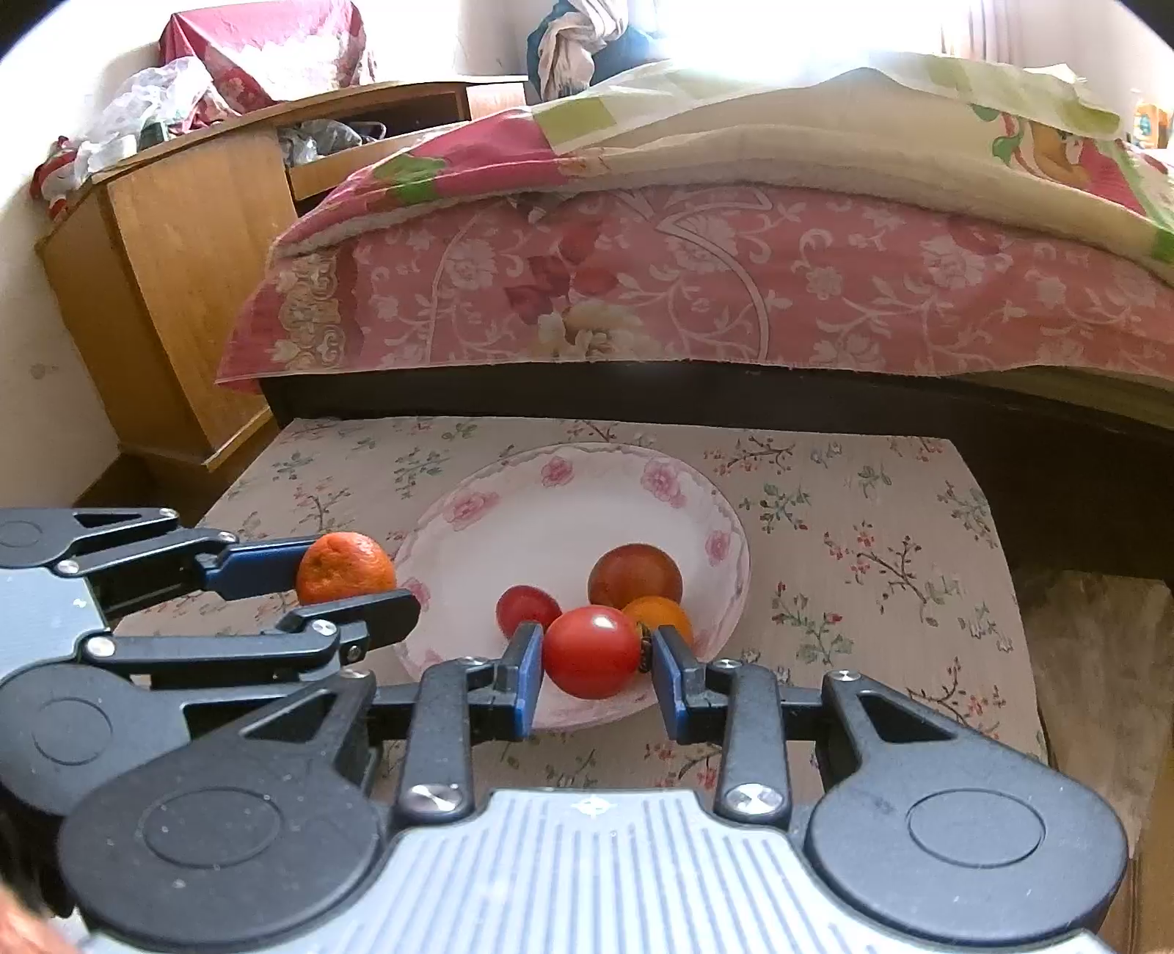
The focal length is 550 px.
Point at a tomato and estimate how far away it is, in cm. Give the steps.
Position in the image: (593, 643)
Edge pixels: (591, 605), (591, 698)
Size in pixels = 698 - 605 = 93 px
Actual size ~ 2.4 cm
Depth = focal length * actual size / size in pixels = 550 * 2.4 / 93 = 14.2 cm
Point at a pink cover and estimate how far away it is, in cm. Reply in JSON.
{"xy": [789, 276], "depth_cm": 30.0}
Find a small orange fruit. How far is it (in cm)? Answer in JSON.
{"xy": [340, 564], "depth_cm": 16.3}
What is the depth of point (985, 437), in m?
0.306
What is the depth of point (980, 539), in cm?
26.4
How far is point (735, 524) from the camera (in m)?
0.265
